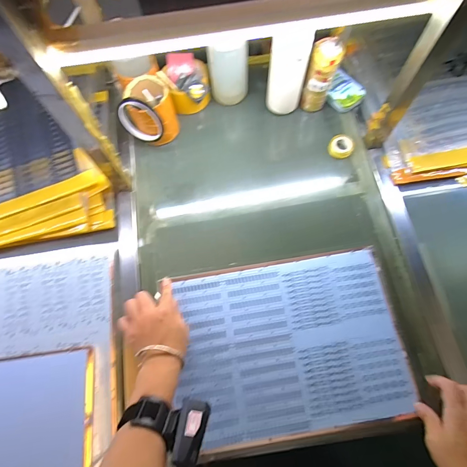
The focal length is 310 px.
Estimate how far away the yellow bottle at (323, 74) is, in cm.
59.0
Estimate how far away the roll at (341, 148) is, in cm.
61.3
